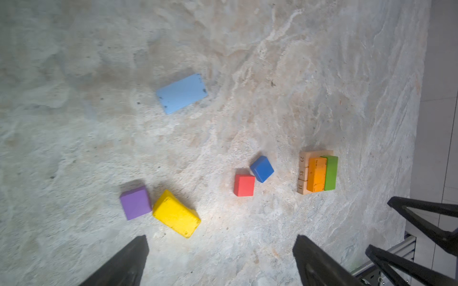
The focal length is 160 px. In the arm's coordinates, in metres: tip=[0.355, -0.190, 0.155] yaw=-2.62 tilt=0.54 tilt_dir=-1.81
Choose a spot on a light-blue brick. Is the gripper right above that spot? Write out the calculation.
Light-blue brick: at (182, 93)
Where the gripper would land: (180, 181)
Error right in the image ~ 0.002 m
Error up in the image ~ 0.111 m
Image right, in the arm's axes = (cos(yaw), sin(yaw)) = (cos(-2.62), sin(-2.62)) = (-0.867, -0.498)
Image up, in the arm's axes = (-sin(yaw), cos(yaw)) = (0.498, -0.867)
Move = error right * image right + error up * image up = 0.002 * (-0.867, -0.498) + 0.111 * (0.498, -0.867) = (0.054, -0.097) m
Goal = tip + move = (0.355, -0.190) + (0.054, -0.097) = (0.409, -0.287) m
Distance to move = sqrt(0.054**2 + (-0.097)**2) = 0.111 m
Lined up (within 0.02 m)? 0.111 >= 0.02, so no
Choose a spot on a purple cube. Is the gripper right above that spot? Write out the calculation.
Purple cube: at (135, 202)
Where the gripper would land: (180, 181)
Error right in the image ~ -0.056 m
Error up in the image ~ -0.015 m
Image right, in the arm's axes = (cos(yaw), sin(yaw)) = (cos(-2.62), sin(-2.62)) = (-0.867, -0.498)
Image up, in the arm's axes = (-sin(yaw), cos(yaw)) = (0.498, -0.867)
Move = error right * image right + error up * image up = -0.056 * (-0.867, -0.498) + (-0.015) * (0.498, -0.867) = (0.041, 0.041) m
Goal = tip + move = (0.355, -0.190) + (0.041, 0.041) = (0.396, -0.149) m
Distance to move = sqrt(0.041**2 + 0.041**2) = 0.058 m
Lined up (within 0.02 m)? 0.058 >= 0.02, so no
